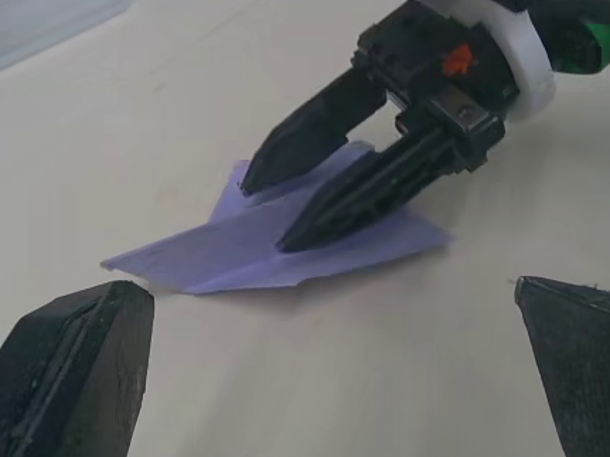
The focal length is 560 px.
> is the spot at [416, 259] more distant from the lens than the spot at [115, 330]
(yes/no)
yes
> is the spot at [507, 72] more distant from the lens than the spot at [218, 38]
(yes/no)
no
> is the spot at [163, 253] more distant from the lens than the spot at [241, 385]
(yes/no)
yes
